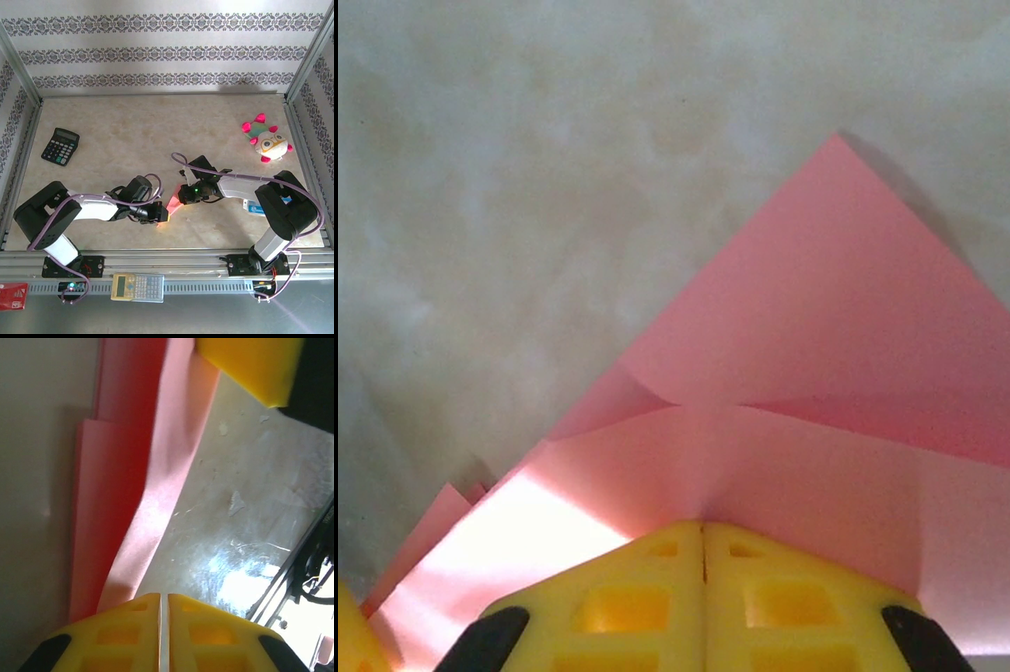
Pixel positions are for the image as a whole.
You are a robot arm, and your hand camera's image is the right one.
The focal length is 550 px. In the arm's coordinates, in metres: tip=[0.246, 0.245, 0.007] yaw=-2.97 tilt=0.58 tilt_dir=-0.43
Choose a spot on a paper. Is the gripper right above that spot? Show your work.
Paper: at (857, 349)
Spot straight below the gripper: (709, 549)
Offset right in the image ≈ 0.025 m
Offset up in the image ≈ 0.037 m
Image right, in the arm's axes = (cos(yaw), sin(yaw)) = (cos(-2.97), sin(-2.97)) = (-0.985, -0.171)
Image up, in the arm's axes = (-sin(yaw), cos(yaw)) = (0.171, -0.985)
Move = offset right · image right + offset up · image up = 0.025 · (-0.985, -0.171) + 0.037 · (0.171, -0.985) = (-0.018, -0.041) m
Goal = tip + move = (0.246, 0.245) + (-0.018, -0.041) = (0.228, 0.204) m
Distance to move = √((-0.018)² + (-0.041)²) = 0.045 m
Lined up (within 0.02 m)? 0.045 ≥ 0.02, so no
